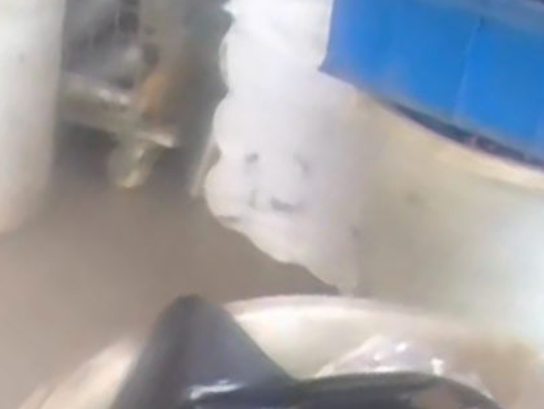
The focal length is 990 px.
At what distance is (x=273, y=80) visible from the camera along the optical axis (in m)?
1.67

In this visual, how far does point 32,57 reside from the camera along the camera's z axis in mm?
1619

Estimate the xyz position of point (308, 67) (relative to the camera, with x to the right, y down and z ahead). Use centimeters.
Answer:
(5.8, -22.0, 161.0)

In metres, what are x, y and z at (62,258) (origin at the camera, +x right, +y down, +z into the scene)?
(-0.379, 0.098, 1.758)

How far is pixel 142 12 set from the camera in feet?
5.77

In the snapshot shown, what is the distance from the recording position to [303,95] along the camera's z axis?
1.64m

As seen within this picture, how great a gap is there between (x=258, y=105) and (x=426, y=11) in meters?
0.69

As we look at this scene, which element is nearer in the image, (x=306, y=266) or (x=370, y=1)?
(x=370, y=1)

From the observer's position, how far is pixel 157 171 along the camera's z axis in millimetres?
1843

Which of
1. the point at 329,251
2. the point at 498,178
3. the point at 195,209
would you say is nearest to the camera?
the point at 498,178

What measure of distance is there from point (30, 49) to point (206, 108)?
1.088 feet

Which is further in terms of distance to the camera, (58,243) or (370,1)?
(58,243)

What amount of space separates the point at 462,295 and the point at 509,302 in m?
0.05

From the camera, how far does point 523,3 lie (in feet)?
3.18

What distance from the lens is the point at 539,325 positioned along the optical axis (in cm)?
107.3

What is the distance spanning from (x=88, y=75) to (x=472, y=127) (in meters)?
0.95

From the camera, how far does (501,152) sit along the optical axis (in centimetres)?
100.6

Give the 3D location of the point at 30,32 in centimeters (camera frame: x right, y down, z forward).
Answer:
(-38.7, -27.6, 157.0)

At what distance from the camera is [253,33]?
1.65 meters

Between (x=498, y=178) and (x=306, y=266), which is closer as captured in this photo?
(x=498, y=178)

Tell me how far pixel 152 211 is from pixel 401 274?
806mm

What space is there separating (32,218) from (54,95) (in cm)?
22.8

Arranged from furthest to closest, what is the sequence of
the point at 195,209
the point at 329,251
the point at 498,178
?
1. the point at 195,209
2. the point at 329,251
3. the point at 498,178
